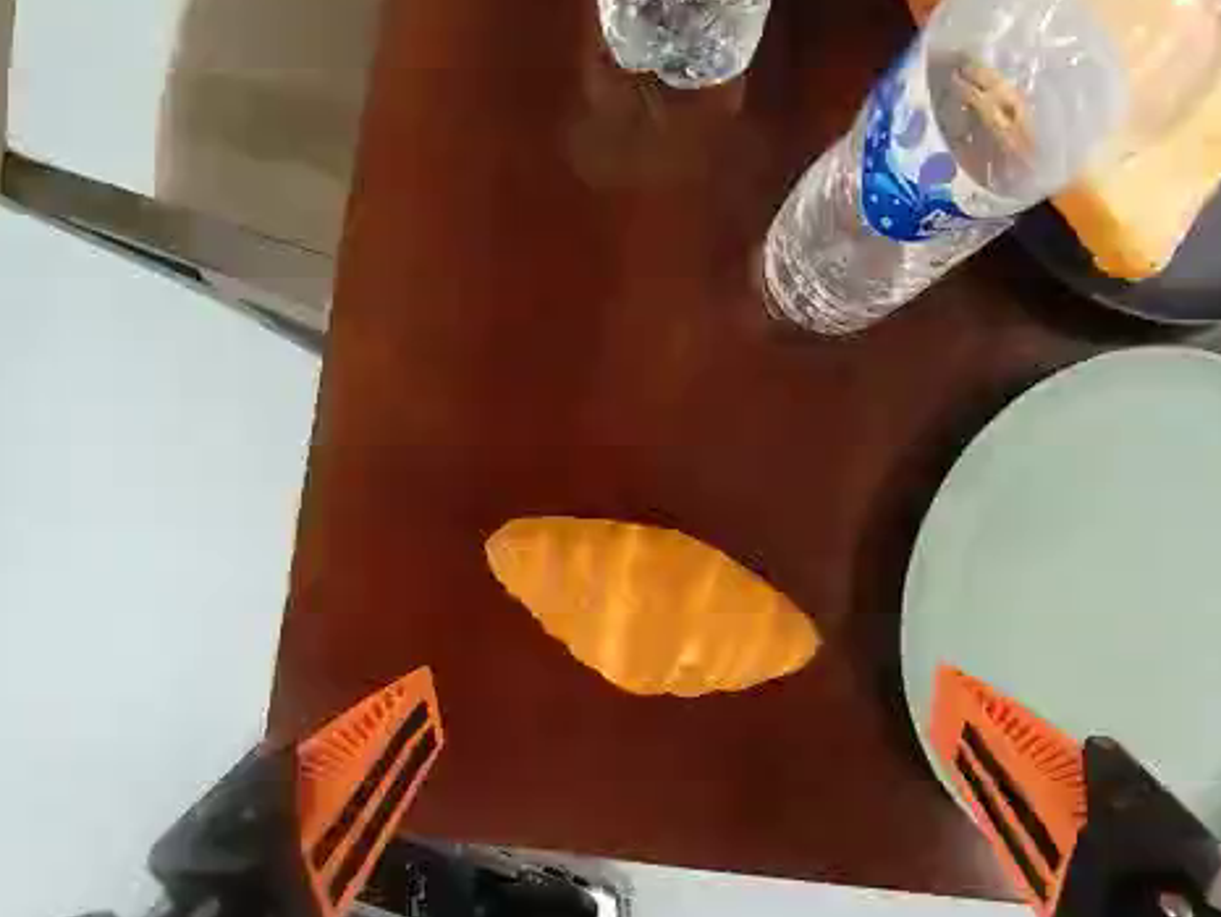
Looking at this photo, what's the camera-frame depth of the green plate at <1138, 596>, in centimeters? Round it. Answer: It's about 31 centimeters away.
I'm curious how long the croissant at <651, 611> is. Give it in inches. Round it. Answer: It measures roughly 5 inches.
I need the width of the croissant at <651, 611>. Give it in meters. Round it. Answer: It measures about 0.07 meters.
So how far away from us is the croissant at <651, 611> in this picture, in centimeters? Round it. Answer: I'd estimate 24 centimeters.
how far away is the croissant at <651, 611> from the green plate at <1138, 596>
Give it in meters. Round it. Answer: roughly 0.25 meters
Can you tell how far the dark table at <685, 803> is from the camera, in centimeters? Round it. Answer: Somewhere near 29 centimeters.
